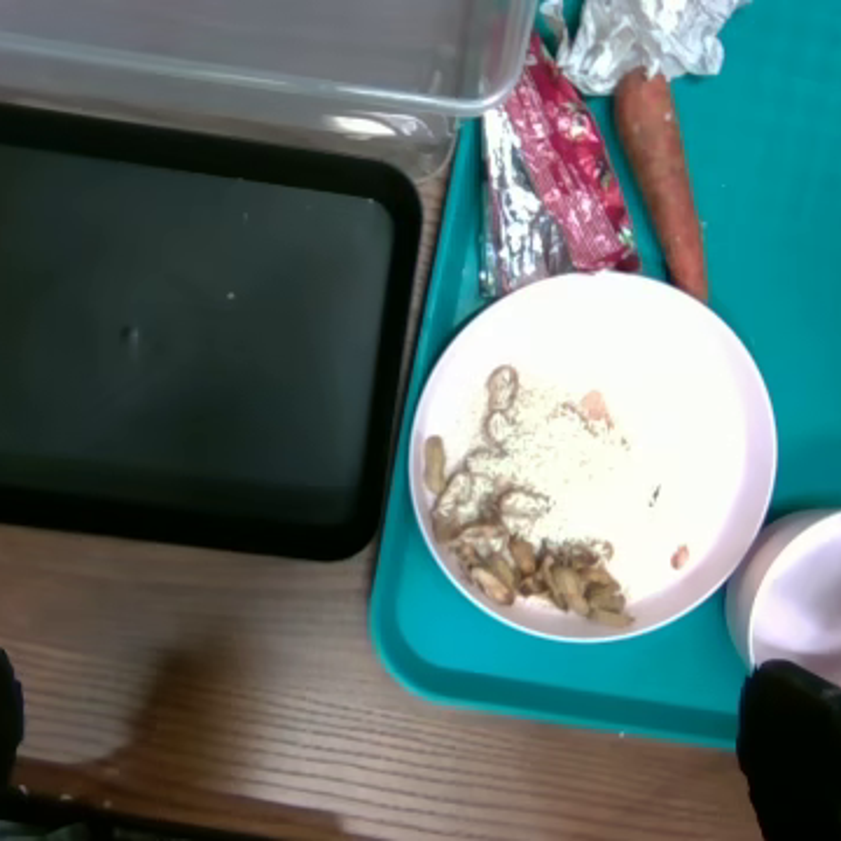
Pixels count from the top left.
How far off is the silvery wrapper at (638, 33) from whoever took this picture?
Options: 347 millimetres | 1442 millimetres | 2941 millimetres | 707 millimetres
347 millimetres
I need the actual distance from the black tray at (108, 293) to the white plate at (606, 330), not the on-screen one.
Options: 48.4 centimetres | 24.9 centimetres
24.9 centimetres
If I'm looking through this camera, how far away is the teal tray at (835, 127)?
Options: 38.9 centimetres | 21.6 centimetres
38.9 centimetres
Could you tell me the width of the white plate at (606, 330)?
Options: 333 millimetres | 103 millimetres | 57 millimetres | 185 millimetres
185 millimetres
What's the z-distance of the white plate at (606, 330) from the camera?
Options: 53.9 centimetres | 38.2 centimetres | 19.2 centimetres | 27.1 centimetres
38.2 centimetres
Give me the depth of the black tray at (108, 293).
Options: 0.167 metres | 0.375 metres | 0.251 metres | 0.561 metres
0.375 metres
